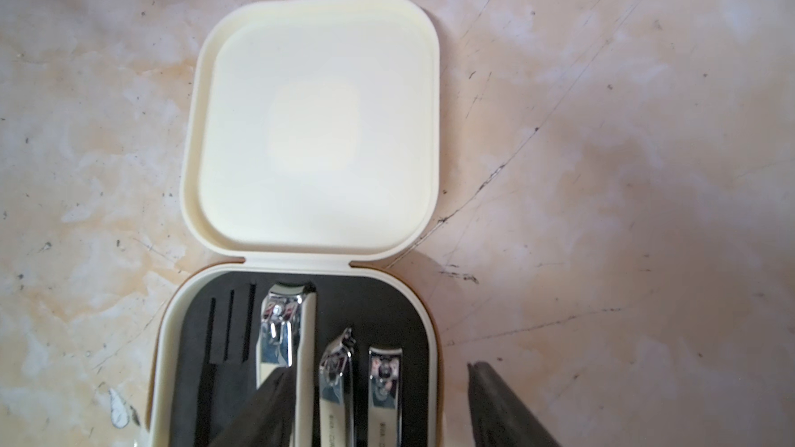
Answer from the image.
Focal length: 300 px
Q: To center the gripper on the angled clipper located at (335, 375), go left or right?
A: left
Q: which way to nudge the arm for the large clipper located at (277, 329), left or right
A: left
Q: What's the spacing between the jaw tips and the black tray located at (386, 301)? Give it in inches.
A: 1.2
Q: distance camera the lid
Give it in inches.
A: 5.4
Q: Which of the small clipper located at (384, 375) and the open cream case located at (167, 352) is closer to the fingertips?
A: small clipper
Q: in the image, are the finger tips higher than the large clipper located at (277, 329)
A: no
